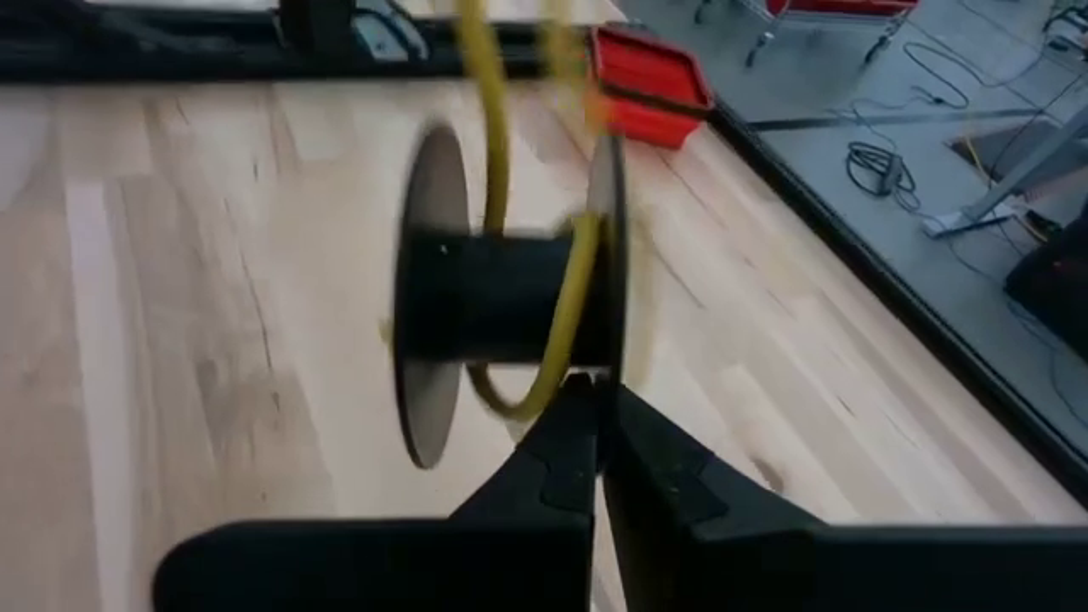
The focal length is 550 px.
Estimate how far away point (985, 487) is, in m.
0.369
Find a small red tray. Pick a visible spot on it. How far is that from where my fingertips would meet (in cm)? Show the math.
Where the fingertips would meet: at (599, 403), depth ≈ 10.9 cm
Small red tray: at (658, 101), depth ≈ 48.4 cm
Forward = object depth - fingertip depth = 48.4 - 10.9 = 37.5 cm
Right of the fingertips ≈ 8.9 cm
Down from the fingertips ≈ -20.2 cm
Straight-line distance = √(forward² + right² + down²) = √(37.5² + 8.9² + (-20.2)²) = 43.5 cm
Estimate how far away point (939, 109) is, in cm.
312.0
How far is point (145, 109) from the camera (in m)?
0.369
